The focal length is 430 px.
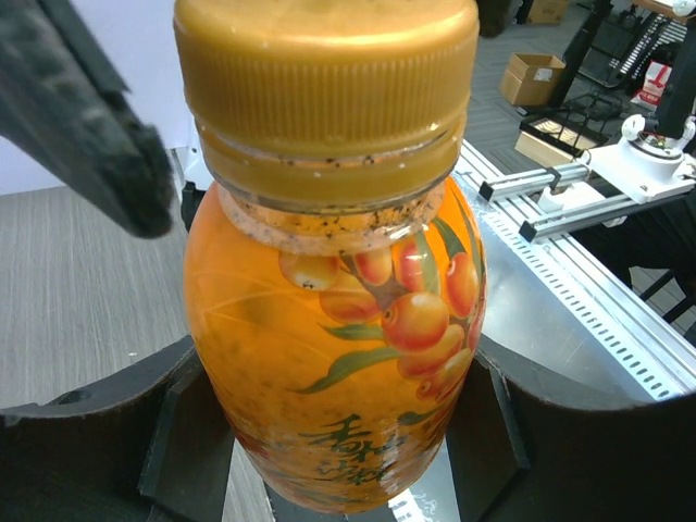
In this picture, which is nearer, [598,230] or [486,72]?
[598,230]

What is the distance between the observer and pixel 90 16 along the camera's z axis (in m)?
0.571

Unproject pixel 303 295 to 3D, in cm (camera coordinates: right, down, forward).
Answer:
(-0.7, 0.5, 7.1)

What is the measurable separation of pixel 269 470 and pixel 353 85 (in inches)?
3.72

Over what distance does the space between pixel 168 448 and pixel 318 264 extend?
45mm

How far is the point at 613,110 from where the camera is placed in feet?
8.923

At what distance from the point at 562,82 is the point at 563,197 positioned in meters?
2.454

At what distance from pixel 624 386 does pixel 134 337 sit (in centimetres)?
60.4

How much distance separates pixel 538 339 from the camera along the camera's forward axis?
564 millimetres

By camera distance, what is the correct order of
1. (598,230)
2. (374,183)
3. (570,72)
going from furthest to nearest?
1. (570,72)
2. (598,230)
3. (374,183)

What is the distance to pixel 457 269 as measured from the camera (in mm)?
78

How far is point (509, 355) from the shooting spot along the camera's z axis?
0.324 ft

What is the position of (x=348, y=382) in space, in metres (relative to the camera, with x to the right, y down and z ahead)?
(0.000, 0.021, 0.076)

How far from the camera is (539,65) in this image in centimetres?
273.6

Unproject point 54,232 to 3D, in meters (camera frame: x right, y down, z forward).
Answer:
(-0.421, -0.045, 0.605)

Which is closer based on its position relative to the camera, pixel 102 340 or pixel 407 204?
pixel 407 204

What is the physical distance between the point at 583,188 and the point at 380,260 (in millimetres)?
850

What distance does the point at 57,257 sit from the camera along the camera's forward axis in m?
0.572

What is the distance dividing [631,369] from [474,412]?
571 mm

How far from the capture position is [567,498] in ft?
0.197

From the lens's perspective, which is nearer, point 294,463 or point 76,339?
point 294,463

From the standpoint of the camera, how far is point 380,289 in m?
0.071

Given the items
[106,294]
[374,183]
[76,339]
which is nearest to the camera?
[374,183]
